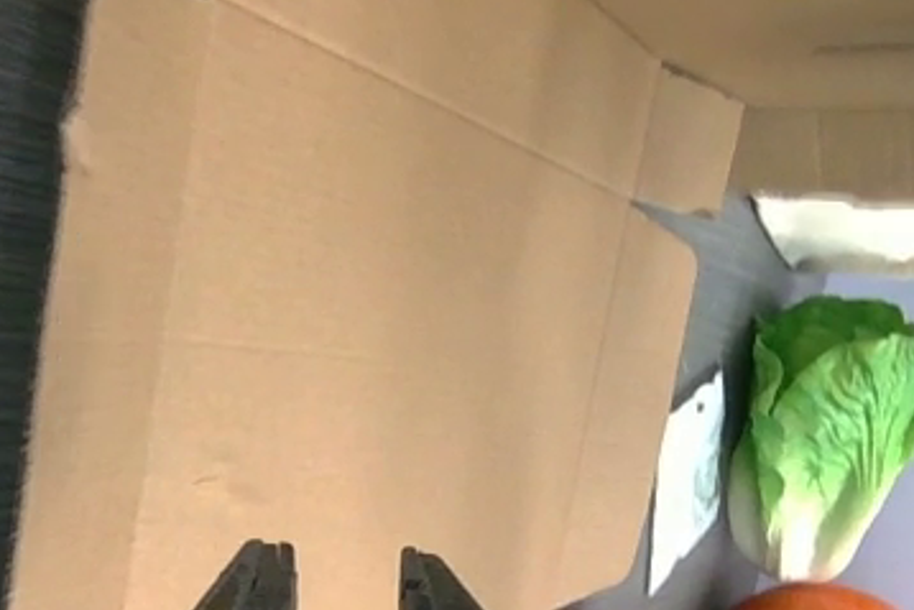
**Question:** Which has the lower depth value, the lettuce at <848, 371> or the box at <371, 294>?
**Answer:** box

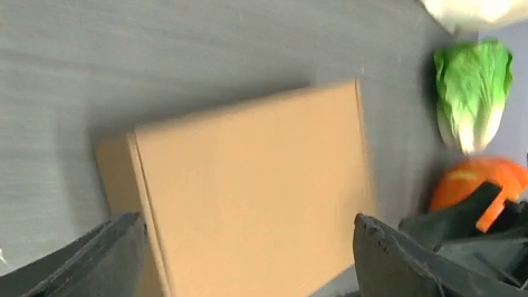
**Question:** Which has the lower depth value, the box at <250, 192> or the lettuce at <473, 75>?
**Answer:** box

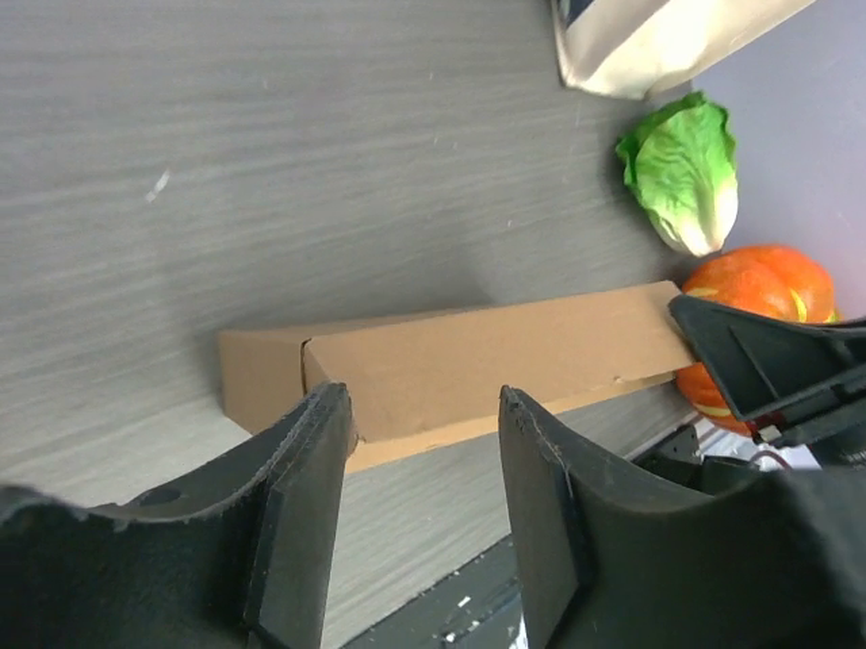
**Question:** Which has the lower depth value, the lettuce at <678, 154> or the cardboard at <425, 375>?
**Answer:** cardboard

